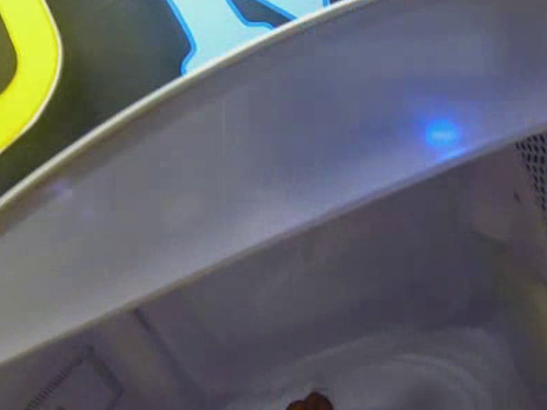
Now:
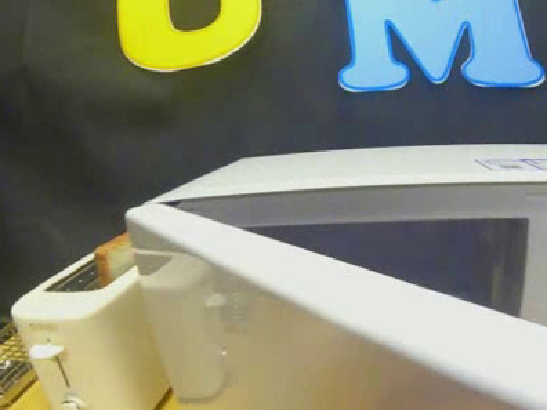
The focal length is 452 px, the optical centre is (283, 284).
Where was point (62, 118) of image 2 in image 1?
out of view
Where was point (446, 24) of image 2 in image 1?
out of view
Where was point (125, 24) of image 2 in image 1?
out of view
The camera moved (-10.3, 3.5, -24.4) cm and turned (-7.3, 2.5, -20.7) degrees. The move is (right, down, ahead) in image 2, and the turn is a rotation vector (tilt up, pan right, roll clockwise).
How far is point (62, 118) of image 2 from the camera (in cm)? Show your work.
Same point in image 1: out of view, so can't triangulate
Depth by eye ≈ 72.7 cm
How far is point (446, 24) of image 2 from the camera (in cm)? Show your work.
Same point in image 1: out of view, so can't triangulate
Depth by eye ≈ 56.5 cm
